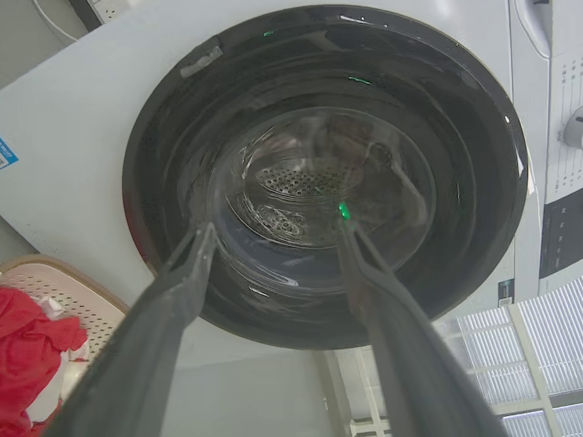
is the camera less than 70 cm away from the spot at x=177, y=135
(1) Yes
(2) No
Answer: 1
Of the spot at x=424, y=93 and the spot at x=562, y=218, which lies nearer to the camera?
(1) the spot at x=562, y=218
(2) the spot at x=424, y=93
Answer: 2
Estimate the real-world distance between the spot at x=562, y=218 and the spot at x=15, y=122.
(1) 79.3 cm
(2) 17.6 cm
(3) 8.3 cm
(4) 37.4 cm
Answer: 1
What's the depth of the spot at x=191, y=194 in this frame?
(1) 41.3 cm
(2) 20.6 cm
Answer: 1
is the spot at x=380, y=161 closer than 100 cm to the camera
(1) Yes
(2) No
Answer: 1
